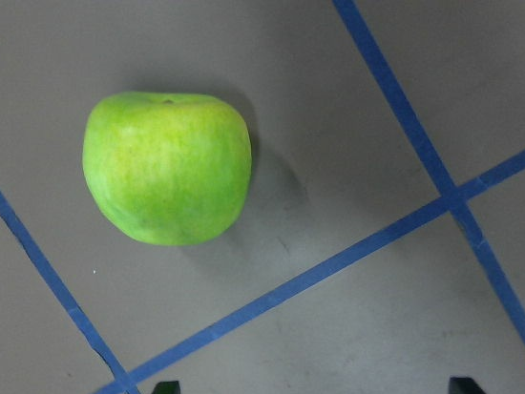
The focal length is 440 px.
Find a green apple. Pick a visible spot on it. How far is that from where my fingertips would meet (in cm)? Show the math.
Where the fingertips would meet: at (311, 389), depth ≈ 16.0 cm
Green apple: at (167, 156), depth ≈ 18.8 cm
Forward = object depth − fingertip depth = 18.8 − 16.0 = 2.8 cm
Right of the fingertips ≈ -5.9 cm
Down from the fingertips ≈ -8.9 cm
Straight-line distance = √(forward² + right² + down²) = √(2.8² + (-5.9)² + (-8.9)²) = 11.0 cm
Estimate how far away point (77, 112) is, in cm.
25.8
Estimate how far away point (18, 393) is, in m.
0.295
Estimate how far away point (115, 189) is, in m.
0.192
